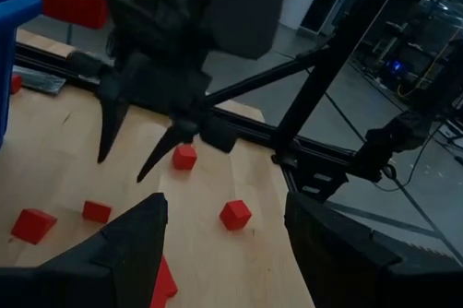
To center the gripper on the red block at [35, 221], go left or right? Answer in a sentence. Answer: For the red block at [35, 221], it's left.
how far up or down should you move the gripper, in its own frame, to line up on the red block at [35, 221]? Answer in a sentence. Answer: Shift 0.12 meters down to line up.
How far is it, along the gripper's heading, from the fingertips to the red block at [35, 221]? Tell me briefly. Answer: 0.18 meters in the pointing direction.
